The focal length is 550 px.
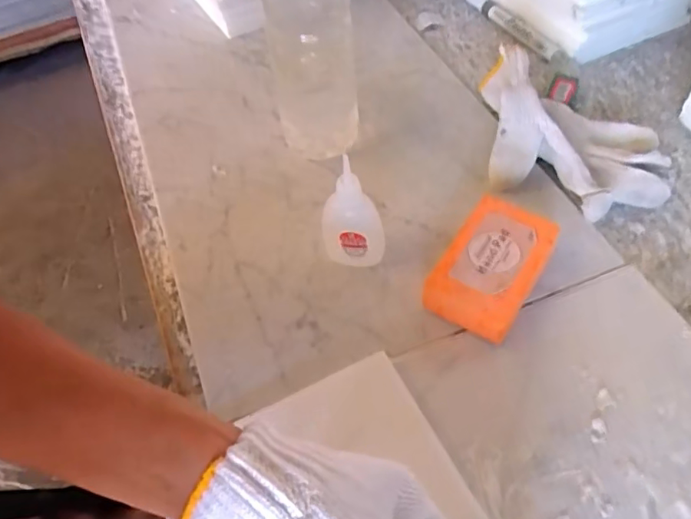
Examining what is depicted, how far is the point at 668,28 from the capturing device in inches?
22.04

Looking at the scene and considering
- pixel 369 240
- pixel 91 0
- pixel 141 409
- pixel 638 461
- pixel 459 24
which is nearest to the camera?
pixel 141 409

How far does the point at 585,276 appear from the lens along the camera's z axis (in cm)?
38.4

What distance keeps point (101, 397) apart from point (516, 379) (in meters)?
0.233

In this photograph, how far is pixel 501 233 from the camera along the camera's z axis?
14.62 inches

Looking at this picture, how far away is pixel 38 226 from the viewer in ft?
5.397

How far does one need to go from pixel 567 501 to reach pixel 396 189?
255 millimetres

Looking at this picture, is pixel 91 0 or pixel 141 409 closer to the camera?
pixel 141 409

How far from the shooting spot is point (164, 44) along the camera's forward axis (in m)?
0.618

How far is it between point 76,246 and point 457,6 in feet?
4.408

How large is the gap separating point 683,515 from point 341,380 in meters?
0.197

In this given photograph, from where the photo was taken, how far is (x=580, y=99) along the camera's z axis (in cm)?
49.7

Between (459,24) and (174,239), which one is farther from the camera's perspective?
(459,24)

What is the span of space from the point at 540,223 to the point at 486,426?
143 millimetres

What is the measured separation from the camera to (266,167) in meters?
0.477

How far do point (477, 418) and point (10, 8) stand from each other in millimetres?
2302

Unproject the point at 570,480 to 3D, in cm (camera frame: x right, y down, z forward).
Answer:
(12.5, 12.2, 30.4)

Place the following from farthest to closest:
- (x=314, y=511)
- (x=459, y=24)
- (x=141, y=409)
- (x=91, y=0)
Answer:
1. (x=91, y=0)
2. (x=459, y=24)
3. (x=141, y=409)
4. (x=314, y=511)

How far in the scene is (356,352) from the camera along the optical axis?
1.164 feet

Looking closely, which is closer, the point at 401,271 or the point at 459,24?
the point at 401,271

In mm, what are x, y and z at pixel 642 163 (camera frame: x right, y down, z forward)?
(233, -76, 431)

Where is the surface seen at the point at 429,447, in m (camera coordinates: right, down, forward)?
(0.047, 0.106, 0.310)

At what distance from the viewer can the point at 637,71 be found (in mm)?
534
